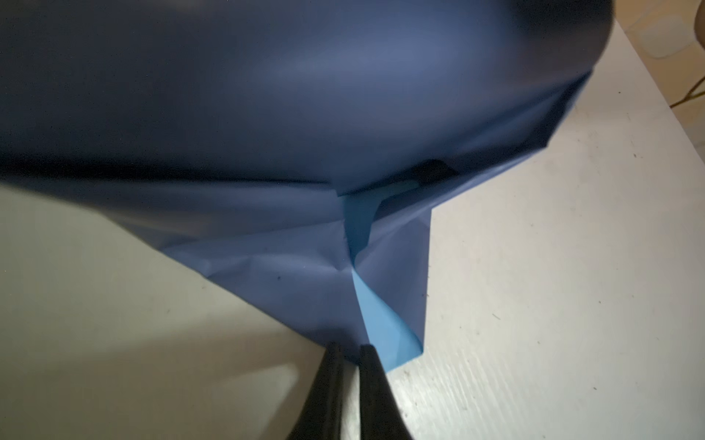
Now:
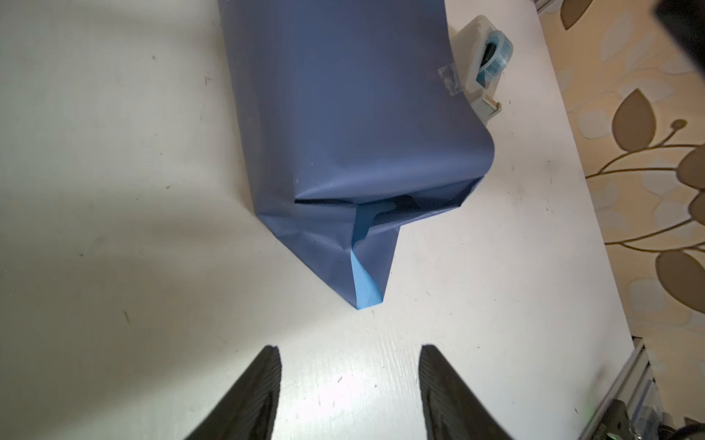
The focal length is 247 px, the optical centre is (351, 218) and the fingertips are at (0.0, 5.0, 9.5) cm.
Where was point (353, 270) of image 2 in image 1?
[361, 306]
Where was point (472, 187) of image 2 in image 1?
[564, 108]
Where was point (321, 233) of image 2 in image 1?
[288, 252]
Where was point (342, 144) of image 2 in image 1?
out of view
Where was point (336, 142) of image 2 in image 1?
out of view
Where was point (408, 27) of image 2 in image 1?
out of view
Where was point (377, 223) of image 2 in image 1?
[387, 213]
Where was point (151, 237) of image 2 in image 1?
out of view
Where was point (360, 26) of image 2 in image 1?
out of view
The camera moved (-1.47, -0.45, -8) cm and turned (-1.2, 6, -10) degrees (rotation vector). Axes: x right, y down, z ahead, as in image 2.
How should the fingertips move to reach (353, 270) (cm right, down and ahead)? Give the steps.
Match in image 1: (361, 306)
Lens distortion: small
Without the rotation = (361, 306) rotated by (1.2, -6, 10) degrees = (320, 299)
Parallax in x = 320 - 353 = -33 px
Pixels from centre = 320 - 351 = -31 px
Depth = (focal length * move right - pixels from centre * move ahead) / parallax = (247 * (-1.47) - (-31) * (-8)) / (-33) = (-363.09 - 248) / (-33) = -611.09 / (-33) = 18.5 cm
Right of the camera ≈ 0.2 cm
Down from the camera ≈ 3.7 cm
From the fingertips = (right, down, depth) - fingertips = (0.2, 3.7, 18.5) - (0.0, 5.0, 9.5) = (0.2, -1.3, 9.0) cm
Between the fingers? no
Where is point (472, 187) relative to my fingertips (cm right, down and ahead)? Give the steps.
Match in image 1: (564, 108)
Lens distortion: small
Without the rotation = (564, 108) rotated by (1.2, -6, 10) degrees = (538, 145)
Parallax in x = 538 - 472 = 66 px
Pixels from centre = 538 - 351 = 187 px
Depth = (focal length * move right - pixels from centre * move ahead) / parallax = (247 * (-1.47) - 187 * (-8)) / 66 = (-363.09 - (-1496)) / 66 = 1132.91 / 66 = 17.2 cm
Right of the camera = (x - centre x) * depth / focal length = (472 - 351) * 17.2 / 247 = 8.4 cm
Down from the camera = (y - centre y) * depth / focal length = (187 - 218) * 17.2 / 247 = -2.2 cm
From the fingertips = (right, down, depth) - fingertips = (8.4, -2.2, 17.2) - (0.0, 5.0, 9.5) = (8.4, -7.2, 7.7) cm
Between the fingers? no
